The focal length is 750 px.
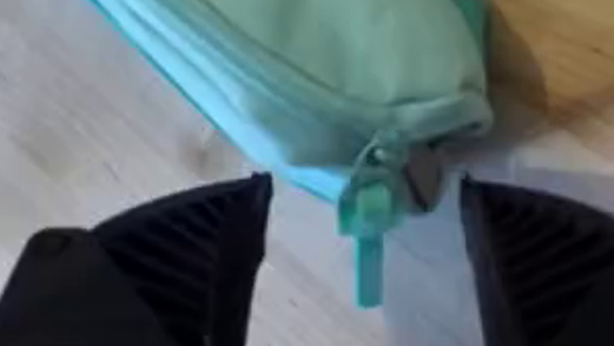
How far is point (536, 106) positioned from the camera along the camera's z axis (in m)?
0.226

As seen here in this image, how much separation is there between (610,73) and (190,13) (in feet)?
0.398

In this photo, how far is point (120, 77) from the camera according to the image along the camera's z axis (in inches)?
12.18

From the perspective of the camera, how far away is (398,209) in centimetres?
20.9

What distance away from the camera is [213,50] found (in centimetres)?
19.3

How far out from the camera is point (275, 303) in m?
0.283

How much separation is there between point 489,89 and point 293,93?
70 mm

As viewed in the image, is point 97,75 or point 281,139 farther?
point 97,75

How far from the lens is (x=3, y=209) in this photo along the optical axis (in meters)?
0.353

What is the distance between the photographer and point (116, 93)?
0.311 m

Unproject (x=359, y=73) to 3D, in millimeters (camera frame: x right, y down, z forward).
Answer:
(14, -27, 202)

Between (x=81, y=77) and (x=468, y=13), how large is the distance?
174 millimetres

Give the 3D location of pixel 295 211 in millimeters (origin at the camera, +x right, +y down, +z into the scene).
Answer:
(-4, 14, 274)

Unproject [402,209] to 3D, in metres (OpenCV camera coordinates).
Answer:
(0.027, 0.010, 0.211)

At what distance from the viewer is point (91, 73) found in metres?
0.317

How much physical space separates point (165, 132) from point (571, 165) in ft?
0.512

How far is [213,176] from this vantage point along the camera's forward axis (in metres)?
0.291

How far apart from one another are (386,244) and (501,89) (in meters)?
0.066

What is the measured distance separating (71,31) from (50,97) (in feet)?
0.101
